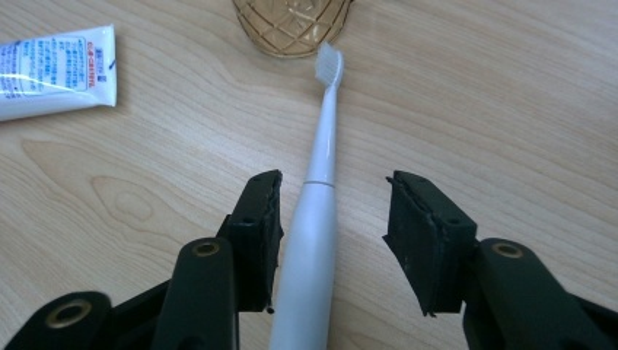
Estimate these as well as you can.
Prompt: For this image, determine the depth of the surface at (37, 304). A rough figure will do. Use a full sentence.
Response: Seen from the camera, the surface at (37, 304) lies at a depth of 16 centimeters.

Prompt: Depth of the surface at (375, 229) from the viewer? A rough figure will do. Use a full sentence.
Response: The distance between the lens and the surface at (375, 229) is 16 centimeters.

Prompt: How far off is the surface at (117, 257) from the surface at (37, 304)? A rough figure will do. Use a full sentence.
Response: Measured point to point, the surface at (37, 304) and the surface at (117, 257) are 4 centimeters apart.

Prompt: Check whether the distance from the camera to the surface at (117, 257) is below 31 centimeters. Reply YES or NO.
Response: YES.

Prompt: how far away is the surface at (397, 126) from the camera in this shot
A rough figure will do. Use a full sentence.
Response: The distance from the camera to the surface at (397, 126) comes out to 18 centimeters.

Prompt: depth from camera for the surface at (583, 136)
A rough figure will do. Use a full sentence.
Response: The surface at (583, 136) has a depth from the camera of 17 centimeters.

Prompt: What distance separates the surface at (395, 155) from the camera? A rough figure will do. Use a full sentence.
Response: Measured from the camera, the surface at (395, 155) is 17 centimeters away.

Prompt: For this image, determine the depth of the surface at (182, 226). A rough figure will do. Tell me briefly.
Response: The depth of the surface at (182, 226) is 17 centimeters.

